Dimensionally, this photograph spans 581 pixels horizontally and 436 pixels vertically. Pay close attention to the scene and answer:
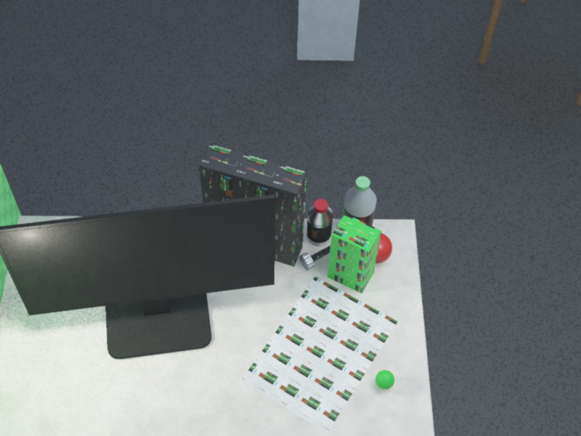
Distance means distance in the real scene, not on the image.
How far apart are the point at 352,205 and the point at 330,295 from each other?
0.681 feet

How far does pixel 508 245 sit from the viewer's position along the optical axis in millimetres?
2847

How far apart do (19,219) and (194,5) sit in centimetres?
161.1

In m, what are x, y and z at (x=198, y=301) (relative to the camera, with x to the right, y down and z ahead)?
(-0.200, 0.181, 1.954)

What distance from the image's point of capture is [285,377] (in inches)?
73.50

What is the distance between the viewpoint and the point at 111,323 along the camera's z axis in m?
1.921

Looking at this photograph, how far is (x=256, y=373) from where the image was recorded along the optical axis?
1871 mm

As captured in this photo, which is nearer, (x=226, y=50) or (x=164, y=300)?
(x=164, y=300)

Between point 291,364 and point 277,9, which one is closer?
point 291,364

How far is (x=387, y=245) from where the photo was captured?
1.985 metres

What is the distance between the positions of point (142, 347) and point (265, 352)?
0.258m

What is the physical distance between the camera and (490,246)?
2.845 meters

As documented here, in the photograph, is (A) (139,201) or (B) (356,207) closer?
(B) (356,207)

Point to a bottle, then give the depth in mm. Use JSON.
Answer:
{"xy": [319, 224], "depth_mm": 1977}

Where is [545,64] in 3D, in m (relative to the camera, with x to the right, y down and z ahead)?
(0.936, -0.563, 3.298)

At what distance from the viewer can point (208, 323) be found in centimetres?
192.4

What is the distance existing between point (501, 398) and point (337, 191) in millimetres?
848

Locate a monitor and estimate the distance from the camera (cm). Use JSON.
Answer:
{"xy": [144, 268], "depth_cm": 175.7}

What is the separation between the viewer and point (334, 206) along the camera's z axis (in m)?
2.924
